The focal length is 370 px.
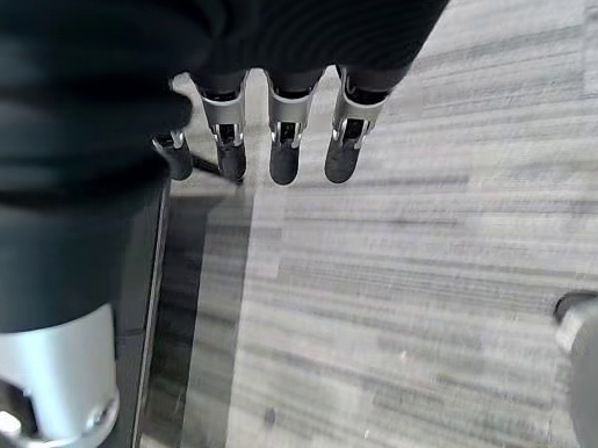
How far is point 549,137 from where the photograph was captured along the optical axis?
0.59 metres

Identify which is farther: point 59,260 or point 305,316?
point 305,316

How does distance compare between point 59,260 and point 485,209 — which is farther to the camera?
point 485,209

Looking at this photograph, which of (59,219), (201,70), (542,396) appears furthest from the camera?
(542,396)

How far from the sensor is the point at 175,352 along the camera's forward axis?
89.0 cm

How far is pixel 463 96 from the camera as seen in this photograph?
0.65 meters

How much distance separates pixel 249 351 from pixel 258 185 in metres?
0.37

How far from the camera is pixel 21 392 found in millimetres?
60

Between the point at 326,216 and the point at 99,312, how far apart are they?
67.1 centimetres

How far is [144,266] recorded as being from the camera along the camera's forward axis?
1.942 feet

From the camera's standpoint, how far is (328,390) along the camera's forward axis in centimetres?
67.8

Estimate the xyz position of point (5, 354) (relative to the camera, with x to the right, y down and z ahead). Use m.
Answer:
(-0.052, 0.023, 0.058)

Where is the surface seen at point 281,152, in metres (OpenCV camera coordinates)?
(-0.008, -0.032, 0.169)

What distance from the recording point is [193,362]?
854 mm

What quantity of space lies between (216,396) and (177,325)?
0.21 m

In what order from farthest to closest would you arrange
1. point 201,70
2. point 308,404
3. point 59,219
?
1. point 308,404
2. point 201,70
3. point 59,219

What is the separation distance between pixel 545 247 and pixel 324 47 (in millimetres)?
599

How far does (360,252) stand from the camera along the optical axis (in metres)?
0.69

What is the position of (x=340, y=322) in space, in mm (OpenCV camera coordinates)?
(78, 184, 686)

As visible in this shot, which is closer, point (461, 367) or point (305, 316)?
point (461, 367)

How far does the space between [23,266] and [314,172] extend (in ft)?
2.35

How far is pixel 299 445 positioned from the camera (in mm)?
691
